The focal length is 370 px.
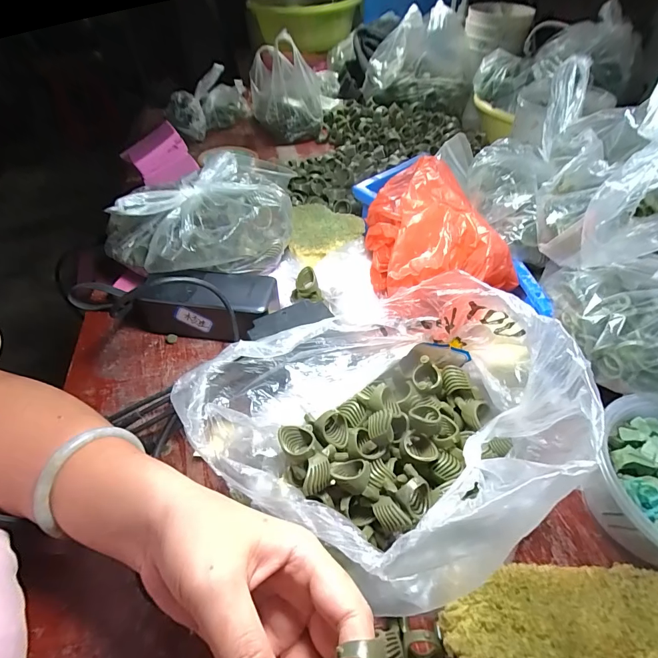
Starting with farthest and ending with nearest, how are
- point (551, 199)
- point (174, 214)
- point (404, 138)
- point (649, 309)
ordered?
point (404, 138) → point (174, 214) → point (551, 199) → point (649, 309)

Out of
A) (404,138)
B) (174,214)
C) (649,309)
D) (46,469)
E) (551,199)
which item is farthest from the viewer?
(404,138)

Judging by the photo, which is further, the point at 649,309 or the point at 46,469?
the point at 649,309

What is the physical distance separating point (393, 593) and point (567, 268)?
0.269m

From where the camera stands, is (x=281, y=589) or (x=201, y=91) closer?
(x=281, y=589)

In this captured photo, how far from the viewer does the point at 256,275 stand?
1.269ft

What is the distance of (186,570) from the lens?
0.161 m

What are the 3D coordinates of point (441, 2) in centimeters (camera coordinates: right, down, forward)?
(22.9, -66.2, 75.2)

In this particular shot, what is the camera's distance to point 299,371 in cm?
29.1

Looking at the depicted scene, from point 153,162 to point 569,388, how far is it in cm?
52.3

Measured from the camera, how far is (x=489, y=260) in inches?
11.85

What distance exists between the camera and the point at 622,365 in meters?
0.261

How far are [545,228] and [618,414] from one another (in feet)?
0.504

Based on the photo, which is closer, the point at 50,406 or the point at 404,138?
the point at 50,406

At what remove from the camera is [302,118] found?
2.180ft

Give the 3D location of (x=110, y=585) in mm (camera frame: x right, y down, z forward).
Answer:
(-148, 173, 251)

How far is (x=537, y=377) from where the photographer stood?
21.1 centimetres

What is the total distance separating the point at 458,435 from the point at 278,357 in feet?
0.485

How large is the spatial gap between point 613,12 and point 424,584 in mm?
897

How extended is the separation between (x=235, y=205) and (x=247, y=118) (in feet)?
1.577

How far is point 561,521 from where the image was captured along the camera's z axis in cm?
27.1

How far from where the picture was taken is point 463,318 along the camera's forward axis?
0.916 feet

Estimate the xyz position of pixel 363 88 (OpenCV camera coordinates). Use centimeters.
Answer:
(7.5, -51.9, 79.9)
